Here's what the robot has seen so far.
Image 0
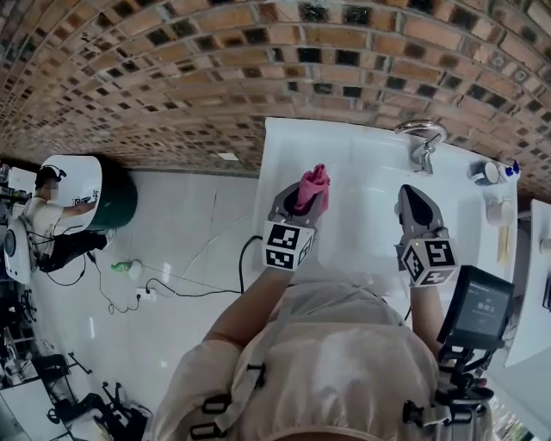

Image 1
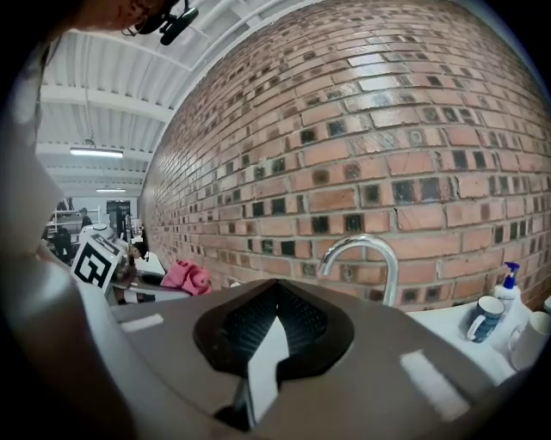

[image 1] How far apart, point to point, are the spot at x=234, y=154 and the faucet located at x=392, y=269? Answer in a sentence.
The distance separating the spot at x=234, y=154 and the faucet located at x=392, y=269 is roughly 58.6 centimeters.
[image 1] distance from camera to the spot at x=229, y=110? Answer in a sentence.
From the look of it, the spot at x=229, y=110 is 49.5 centimeters from the camera.
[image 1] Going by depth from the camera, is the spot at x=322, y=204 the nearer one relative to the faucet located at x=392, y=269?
No.
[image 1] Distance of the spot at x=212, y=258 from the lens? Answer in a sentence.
The scene depth at the spot at x=212, y=258 is 59.9 centimeters.
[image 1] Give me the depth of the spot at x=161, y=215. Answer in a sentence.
Looking through the camera, the spot at x=161, y=215 is about 125.9 centimeters away.
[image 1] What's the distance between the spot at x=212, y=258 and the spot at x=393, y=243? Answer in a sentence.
The segment joining the spot at x=212, y=258 and the spot at x=393, y=243 has a length of 70.4 centimeters.
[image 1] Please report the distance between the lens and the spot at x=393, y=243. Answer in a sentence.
The estimated depth of the spot at x=393, y=243 from the camera is 22.6 centimeters.
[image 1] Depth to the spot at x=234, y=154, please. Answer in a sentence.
The spot at x=234, y=154 has a depth from the camera of 47.6 centimeters.
